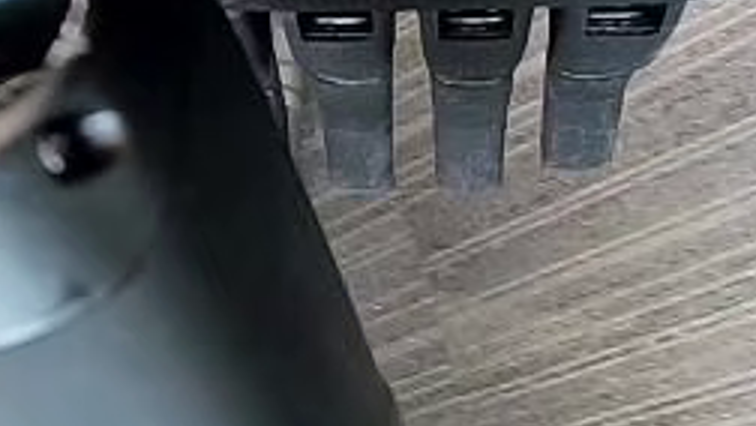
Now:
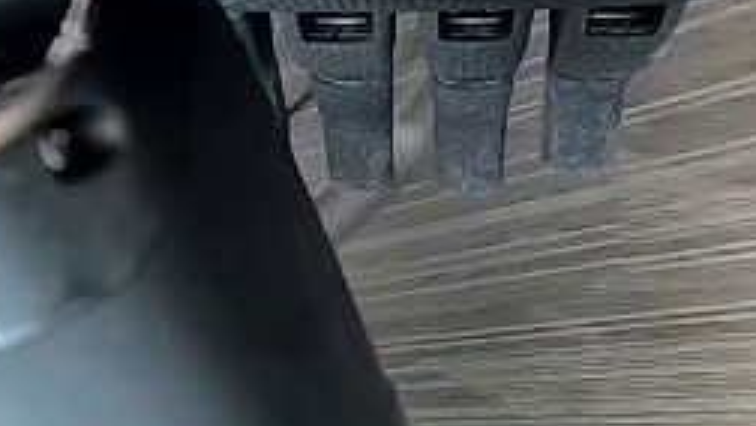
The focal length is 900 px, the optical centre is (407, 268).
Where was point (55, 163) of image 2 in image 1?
on the gripper
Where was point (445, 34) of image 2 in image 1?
on the gripper
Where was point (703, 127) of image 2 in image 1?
[504, 263]
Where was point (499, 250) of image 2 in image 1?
hidden
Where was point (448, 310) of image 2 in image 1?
out of view
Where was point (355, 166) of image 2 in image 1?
on the gripper
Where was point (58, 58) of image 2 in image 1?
on the gripper
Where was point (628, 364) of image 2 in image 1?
out of view
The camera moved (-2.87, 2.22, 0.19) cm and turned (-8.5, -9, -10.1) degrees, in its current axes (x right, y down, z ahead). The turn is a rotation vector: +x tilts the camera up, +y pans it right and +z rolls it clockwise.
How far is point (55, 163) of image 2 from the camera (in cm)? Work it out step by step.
In image 1: it moves with the camera, so can't triangulate
Depth ≈ 5.0 cm
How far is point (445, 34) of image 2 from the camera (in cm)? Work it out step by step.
In image 1: it moves with the camera, so can't triangulate
Depth ≈ 13.4 cm
